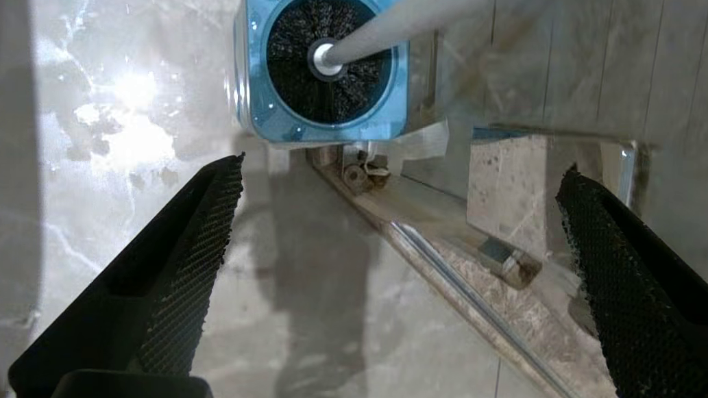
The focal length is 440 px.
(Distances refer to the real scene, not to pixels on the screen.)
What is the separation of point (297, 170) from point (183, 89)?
0.129 metres

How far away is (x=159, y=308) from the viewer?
0.074m

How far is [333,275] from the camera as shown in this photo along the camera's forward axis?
486mm

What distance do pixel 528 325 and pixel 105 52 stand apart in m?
0.536

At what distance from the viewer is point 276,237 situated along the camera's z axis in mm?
456

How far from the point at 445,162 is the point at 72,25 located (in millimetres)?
326

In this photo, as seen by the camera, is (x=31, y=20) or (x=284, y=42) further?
(x=31, y=20)

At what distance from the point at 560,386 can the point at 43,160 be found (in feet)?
2.102

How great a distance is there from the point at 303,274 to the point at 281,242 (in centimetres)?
4.4

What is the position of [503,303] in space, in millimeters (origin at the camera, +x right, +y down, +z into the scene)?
(176, 123, 521)

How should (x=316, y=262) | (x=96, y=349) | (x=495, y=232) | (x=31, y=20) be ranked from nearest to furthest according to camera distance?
(x=96, y=349) → (x=495, y=232) → (x=31, y=20) → (x=316, y=262)

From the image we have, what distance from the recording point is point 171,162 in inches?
16.12

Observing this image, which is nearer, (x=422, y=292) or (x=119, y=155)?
(x=119, y=155)

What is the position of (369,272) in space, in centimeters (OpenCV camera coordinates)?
(1.6, 8.2, 49.7)

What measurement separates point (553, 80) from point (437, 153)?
0.283 m

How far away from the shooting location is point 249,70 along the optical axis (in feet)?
0.822

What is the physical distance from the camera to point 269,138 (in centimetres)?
26.4

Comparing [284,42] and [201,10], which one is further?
[201,10]

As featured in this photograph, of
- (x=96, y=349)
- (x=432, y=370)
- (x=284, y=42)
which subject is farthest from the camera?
(x=432, y=370)

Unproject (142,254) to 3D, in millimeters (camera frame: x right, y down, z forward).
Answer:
(-40, 10, 83)

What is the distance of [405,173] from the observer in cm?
33.4

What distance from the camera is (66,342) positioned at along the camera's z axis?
0.217ft

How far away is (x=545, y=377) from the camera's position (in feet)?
1.910
